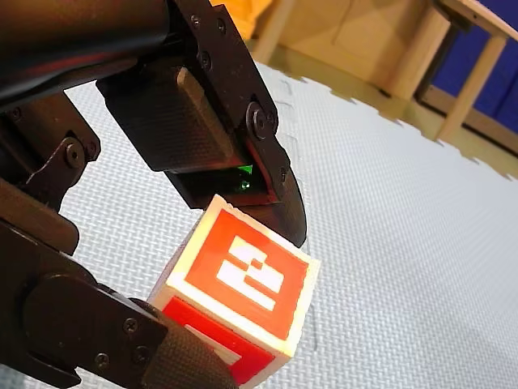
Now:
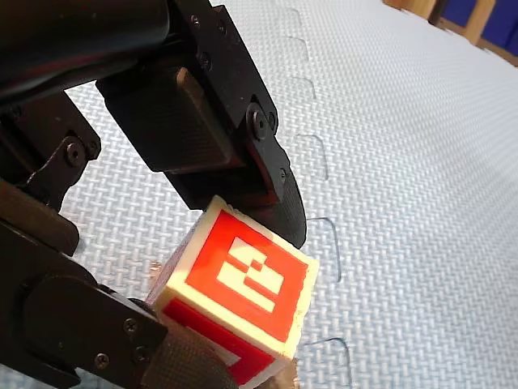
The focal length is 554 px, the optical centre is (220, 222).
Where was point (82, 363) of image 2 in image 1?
on the gripper
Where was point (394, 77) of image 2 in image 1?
[384, 217]
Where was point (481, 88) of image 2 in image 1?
[467, 214]
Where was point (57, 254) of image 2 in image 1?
on the gripper
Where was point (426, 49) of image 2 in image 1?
[417, 173]
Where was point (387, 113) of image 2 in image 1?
[374, 265]
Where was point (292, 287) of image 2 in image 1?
moved
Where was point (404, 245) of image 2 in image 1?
out of view
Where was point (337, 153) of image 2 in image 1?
[325, 320]
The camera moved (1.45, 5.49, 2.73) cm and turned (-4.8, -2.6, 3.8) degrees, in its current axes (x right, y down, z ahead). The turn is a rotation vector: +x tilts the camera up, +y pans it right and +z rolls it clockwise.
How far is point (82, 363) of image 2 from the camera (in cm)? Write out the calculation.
Same point in image 1: it moves with the camera, so can't triangulate
Depth by eye ≈ 8.3 cm
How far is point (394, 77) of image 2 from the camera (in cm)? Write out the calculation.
Same point in image 1: (384, 217)
Lens distortion: too large to triangulate
Depth by eye ≈ 34.4 cm
